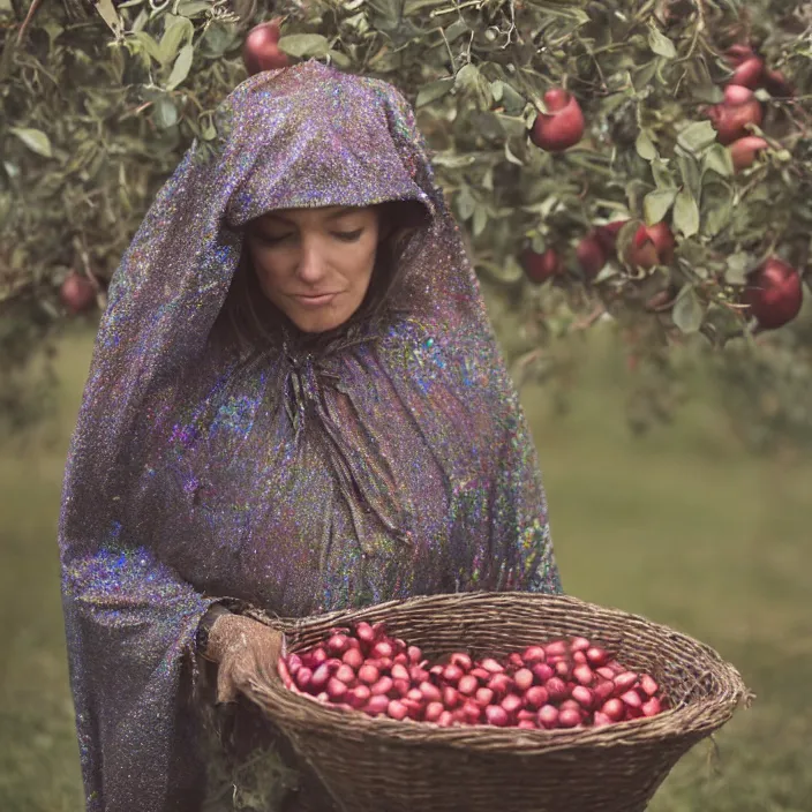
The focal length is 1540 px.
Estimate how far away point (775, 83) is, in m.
3.225
